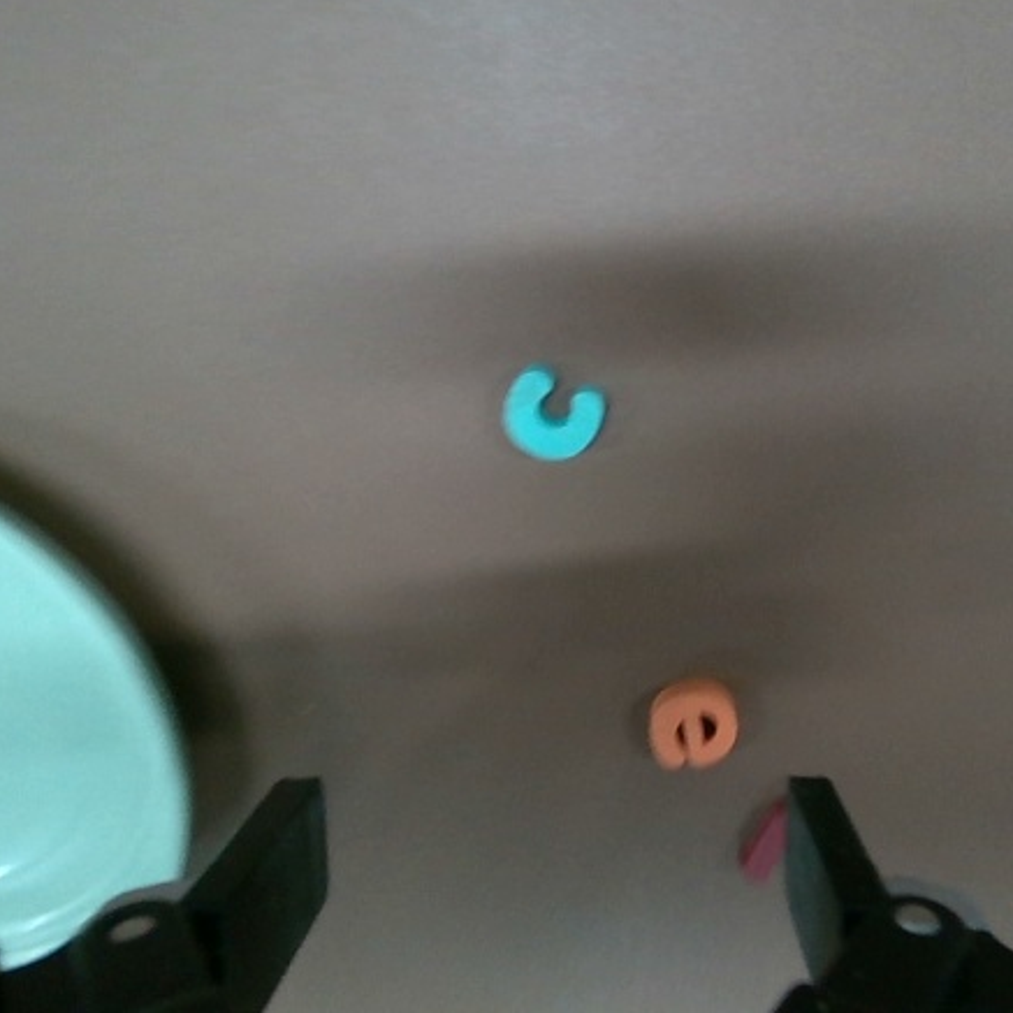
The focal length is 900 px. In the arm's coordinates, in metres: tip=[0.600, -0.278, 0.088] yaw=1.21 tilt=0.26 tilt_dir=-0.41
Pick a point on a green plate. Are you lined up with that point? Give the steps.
Green plate: pixel (26, 775)
Going straight down, the gripper lands at: (578, 574)
Error right in the image ≈ -0.165 m
Error up in the image ≈ -0.058 m
Image right, in the arm's axes = (cos(yaw), sin(yaw)) = (cos(1.21), sin(1.21)) = (0.353, 0.936)
Image up, in the arm's axes = (-sin(yaw), cos(yaw)) = (-0.936, 0.353)
Move = error right × image right + error up × image up = -0.165 × (0.353, 0.936) + (-0.058) × (-0.936, 0.353) = (-0.004, -0.175) m
Target = tip + move = (0.600, -0.278) + (-0.004, -0.175) = (0.596, -0.453) m
Length of the move = √((-0.004)² + (-0.175)²) = 0.175 m
Lined up (within 0.02 m)? 0.175 ≥ 0.02, so no
